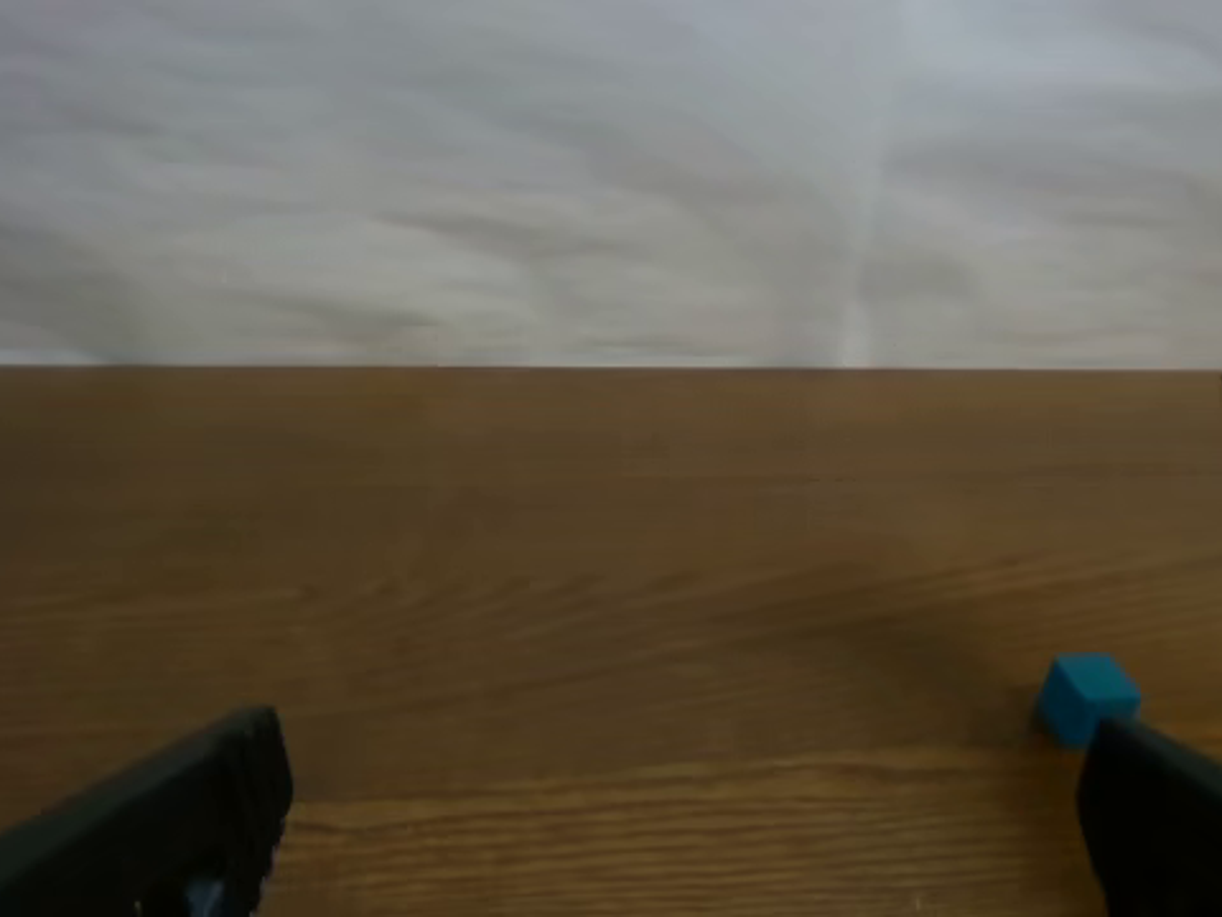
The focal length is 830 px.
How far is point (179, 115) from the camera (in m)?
0.53
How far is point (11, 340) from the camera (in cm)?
57.8
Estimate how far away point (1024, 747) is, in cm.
33.8
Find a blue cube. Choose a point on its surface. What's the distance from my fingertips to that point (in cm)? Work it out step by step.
Where the fingertips would meet: at (676, 766), depth ≈ 9.6 cm
Blue cube: at (1090, 691), depth ≈ 33.3 cm
Forward = object depth - fingertip depth = 33.3 - 9.6 = 23.7 cm
Right of the fingertips ≈ 16.9 cm
Down from the fingertips ≈ 5.8 cm
Distance = sqrt(forward^2 + right^2 + down^2) = sqrt(23.7^2 + 16.9^2 + 5.8^2) = 29.7 cm
